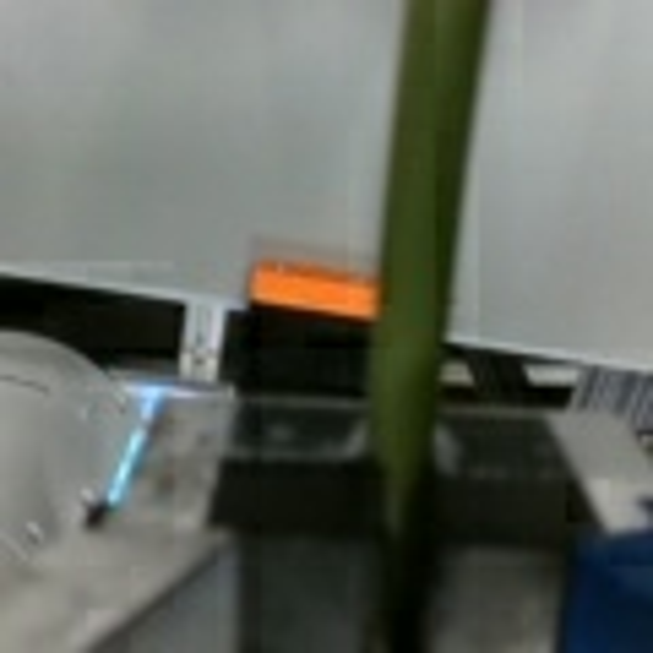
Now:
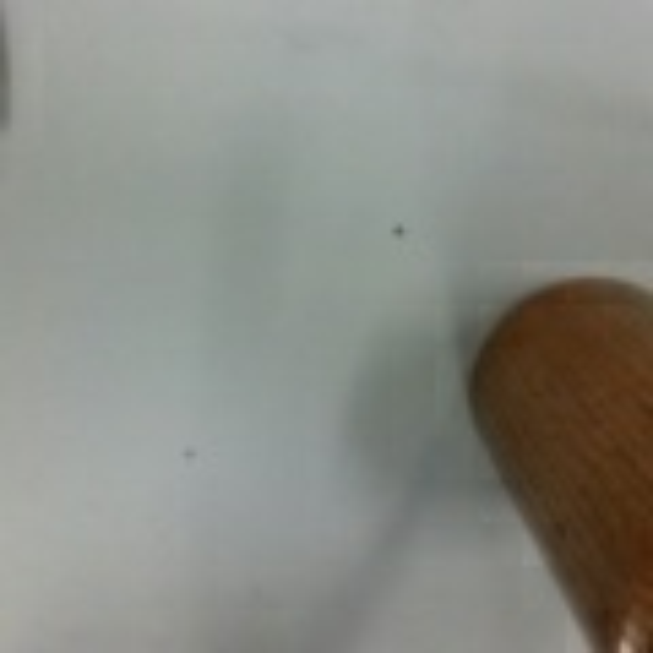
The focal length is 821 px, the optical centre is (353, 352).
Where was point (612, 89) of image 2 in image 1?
out of view
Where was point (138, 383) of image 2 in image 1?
out of view
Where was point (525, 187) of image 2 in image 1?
out of view
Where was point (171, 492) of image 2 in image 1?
out of view
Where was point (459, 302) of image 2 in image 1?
out of view
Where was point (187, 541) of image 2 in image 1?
out of view
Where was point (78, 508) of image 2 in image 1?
out of view
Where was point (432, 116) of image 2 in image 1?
out of view
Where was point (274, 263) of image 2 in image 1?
out of view
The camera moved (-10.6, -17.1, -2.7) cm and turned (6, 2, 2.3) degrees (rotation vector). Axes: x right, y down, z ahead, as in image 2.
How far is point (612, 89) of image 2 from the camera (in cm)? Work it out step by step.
Match in image 1: out of view, so can't triangulate
Depth by eye ≈ 29.5 cm
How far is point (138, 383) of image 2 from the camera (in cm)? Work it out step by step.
Match in image 1: out of view, so can't triangulate
Depth by eye ≈ 31.9 cm
